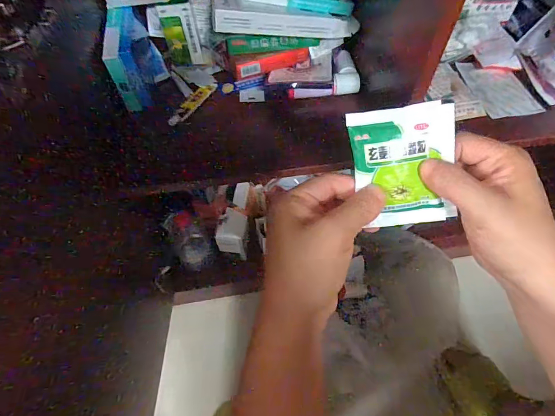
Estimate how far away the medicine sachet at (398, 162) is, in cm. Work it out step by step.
Opposite edges: (401, 107), (401, 226)
Physical span ≈ 8.0 cm
Span in the image = 226 - 107 = 119 px
Focal length ≈ 360 px
Distance = focal length * physical span / span in the image = 360 * 8.0 / 119 = 24.2 cm
